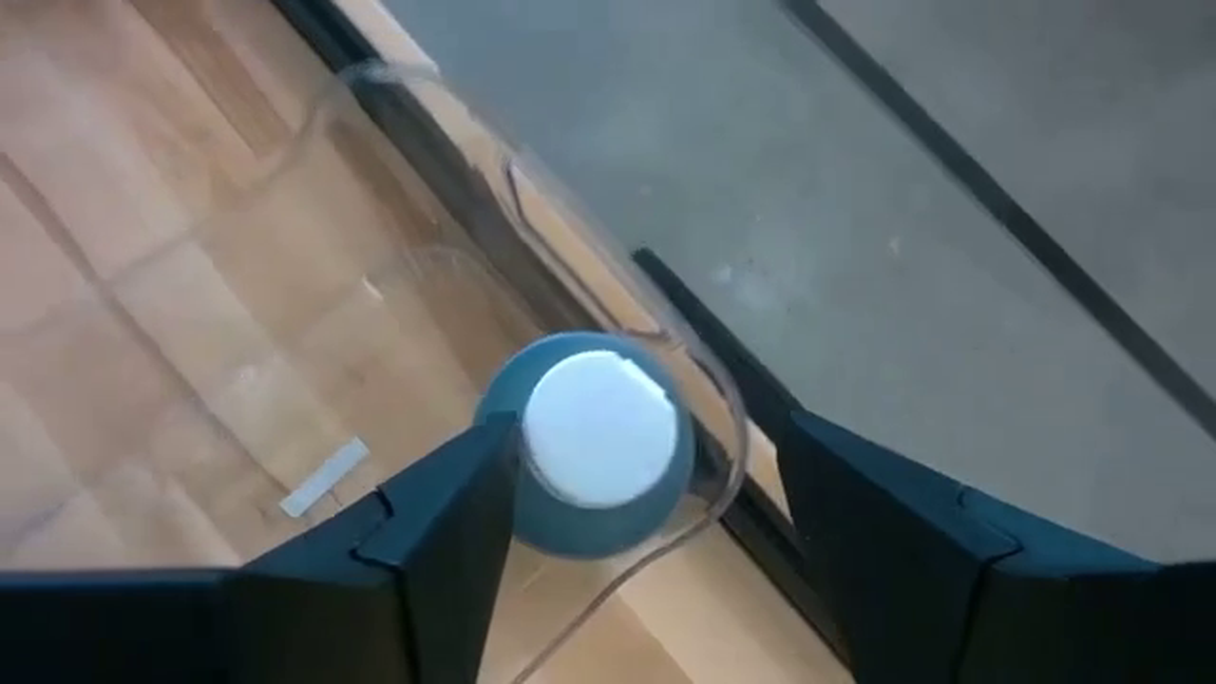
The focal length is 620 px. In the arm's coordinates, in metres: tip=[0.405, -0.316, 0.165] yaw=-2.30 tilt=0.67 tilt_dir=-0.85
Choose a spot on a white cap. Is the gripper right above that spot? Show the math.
White cap: at (597, 411)
Spot straight below the gripper: (664, 444)
Error right in the image ≈ -0.012 m
Error up in the image ≈ 0.006 m
Image right, in the arm's axes = (cos(yaw), sin(yaw)) = (cos(-2.30), sin(-2.30)) = (-0.666, -0.746)
Image up, in the arm's axes = (-sin(yaw), cos(yaw)) = (0.746, -0.666)
Move = error right × image right + error up × image up = -0.012 × (-0.666, -0.746) + 0.006 × (0.746, -0.666) = (0.012, 0.005) m
New position = tip + move = (0.405, -0.316) + (0.012, 0.005) = (0.417, -0.311) m
Distance to move = √(0.012² + 0.005²) = 0.013 m
Lined up (within 0.02 m)? 0.013 < 0.02, so yes
